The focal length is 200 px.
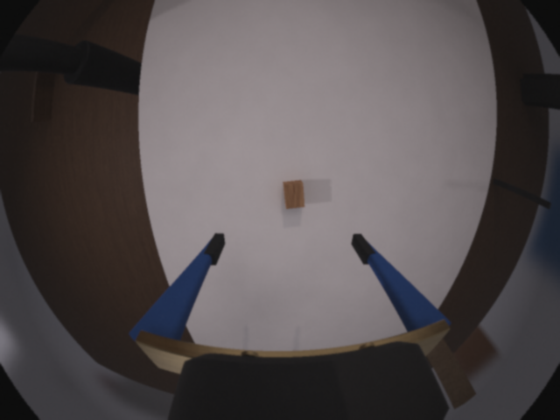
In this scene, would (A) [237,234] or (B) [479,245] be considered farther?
(B) [479,245]

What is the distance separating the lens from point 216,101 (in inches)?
8.91

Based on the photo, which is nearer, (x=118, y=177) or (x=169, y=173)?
(x=169, y=173)

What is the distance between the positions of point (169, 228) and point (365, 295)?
396mm

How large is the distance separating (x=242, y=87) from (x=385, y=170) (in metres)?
0.24

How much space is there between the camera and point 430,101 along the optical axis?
22.7cm

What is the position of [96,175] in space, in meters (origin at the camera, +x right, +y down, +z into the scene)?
(-1.213, -0.229, 0.899)

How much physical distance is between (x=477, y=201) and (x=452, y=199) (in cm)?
11.3

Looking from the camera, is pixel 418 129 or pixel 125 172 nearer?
pixel 418 129

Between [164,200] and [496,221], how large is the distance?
2.67m

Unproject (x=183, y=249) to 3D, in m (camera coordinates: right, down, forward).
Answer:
(-0.164, 0.067, 0.304)

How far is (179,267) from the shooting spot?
317mm

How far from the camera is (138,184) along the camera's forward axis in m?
0.95

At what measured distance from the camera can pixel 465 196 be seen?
292 millimetres

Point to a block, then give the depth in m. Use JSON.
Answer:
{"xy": [293, 194], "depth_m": 0.257}

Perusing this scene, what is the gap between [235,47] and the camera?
0.651 feet

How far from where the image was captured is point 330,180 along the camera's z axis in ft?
0.89

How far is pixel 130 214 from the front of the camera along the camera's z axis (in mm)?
1011
